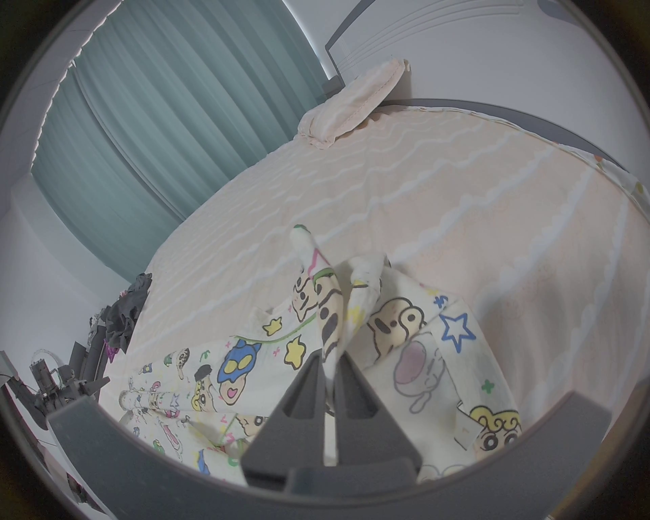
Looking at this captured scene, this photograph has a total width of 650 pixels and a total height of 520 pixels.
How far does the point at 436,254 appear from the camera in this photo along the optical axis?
0.436 ft

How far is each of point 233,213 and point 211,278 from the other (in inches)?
10.37

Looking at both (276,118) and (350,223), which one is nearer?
(350,223)

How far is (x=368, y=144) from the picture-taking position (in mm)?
346

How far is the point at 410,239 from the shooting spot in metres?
0.153

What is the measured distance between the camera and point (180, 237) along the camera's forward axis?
0.812 metres

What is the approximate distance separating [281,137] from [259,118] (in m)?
0.233

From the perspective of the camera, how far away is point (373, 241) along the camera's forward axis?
172 mm

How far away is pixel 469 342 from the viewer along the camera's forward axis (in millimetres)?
86

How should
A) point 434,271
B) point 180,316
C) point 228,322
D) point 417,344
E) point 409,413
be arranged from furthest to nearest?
point 180,316, point 228,322, point 434,271, point 417,344, point 409,413

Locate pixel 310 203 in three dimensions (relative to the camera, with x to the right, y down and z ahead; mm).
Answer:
(-22, -94, 282)

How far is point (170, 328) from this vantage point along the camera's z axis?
0.900 ft

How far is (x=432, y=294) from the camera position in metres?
0.106

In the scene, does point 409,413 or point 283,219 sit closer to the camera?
point 409,413

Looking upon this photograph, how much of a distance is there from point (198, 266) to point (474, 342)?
0.493 metres

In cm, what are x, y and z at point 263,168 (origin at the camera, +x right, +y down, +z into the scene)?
(-27.5, -41.8, 72.1)

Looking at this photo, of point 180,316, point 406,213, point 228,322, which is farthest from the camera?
point 180,316

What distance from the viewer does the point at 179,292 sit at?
13.67 inches

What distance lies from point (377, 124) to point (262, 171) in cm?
49.3

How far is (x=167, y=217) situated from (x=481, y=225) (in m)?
2.106

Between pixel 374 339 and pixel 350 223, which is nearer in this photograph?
pixel 374 339

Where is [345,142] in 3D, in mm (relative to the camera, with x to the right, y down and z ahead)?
(58, -323, 423)

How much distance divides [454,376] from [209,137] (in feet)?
5.633
